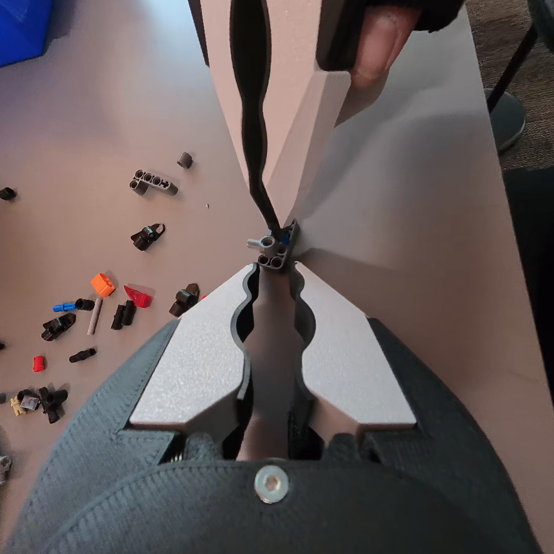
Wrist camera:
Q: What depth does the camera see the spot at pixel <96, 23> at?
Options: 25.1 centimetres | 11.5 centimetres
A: 25.1 centimetres
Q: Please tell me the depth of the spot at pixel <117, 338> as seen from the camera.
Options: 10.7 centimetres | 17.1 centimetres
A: 17.1 centimetres
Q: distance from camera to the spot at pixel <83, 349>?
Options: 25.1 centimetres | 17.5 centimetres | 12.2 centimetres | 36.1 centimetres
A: 17.5 centimetres
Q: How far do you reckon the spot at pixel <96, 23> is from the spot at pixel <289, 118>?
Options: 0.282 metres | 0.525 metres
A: 0.282 metres
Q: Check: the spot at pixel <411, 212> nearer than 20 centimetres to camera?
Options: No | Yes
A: Yes
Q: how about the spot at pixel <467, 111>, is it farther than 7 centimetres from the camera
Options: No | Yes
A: Yes
